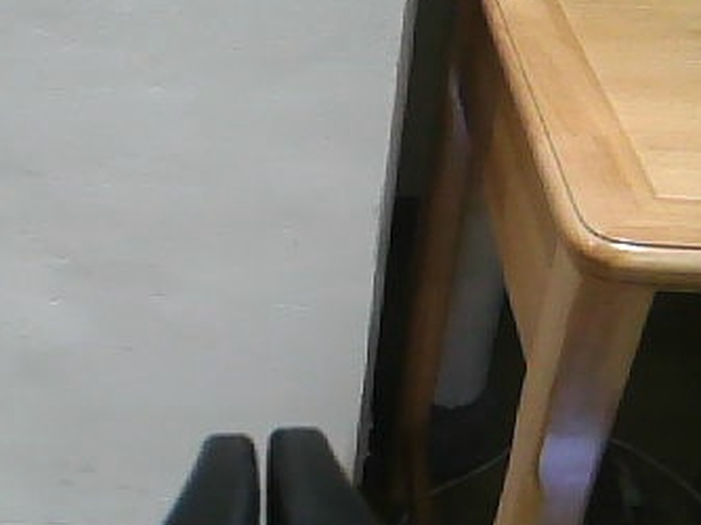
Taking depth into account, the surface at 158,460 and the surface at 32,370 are 15.7cm apart.
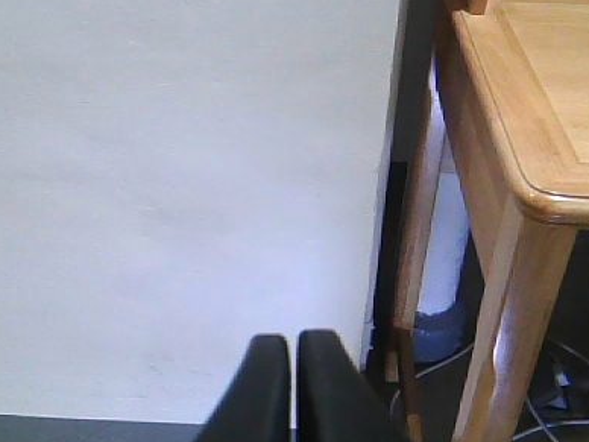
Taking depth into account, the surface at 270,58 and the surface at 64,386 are 58.6cm apart.
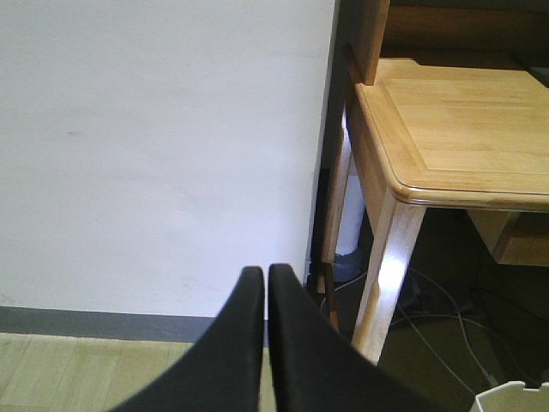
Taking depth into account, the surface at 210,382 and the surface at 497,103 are 72.6cm apart.
